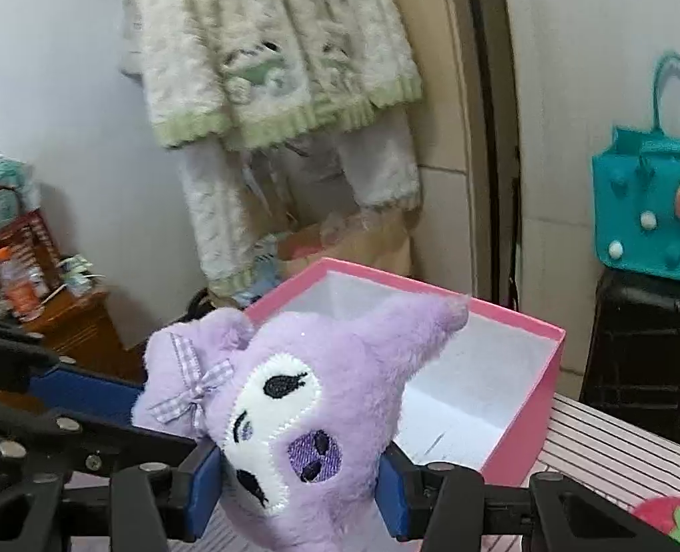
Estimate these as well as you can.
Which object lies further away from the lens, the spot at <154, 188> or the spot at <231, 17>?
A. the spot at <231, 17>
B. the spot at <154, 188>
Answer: B
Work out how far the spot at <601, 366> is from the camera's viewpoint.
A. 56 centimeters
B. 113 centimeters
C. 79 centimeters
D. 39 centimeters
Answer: C
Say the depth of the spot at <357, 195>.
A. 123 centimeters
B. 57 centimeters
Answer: A
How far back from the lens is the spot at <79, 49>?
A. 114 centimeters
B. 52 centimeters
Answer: A
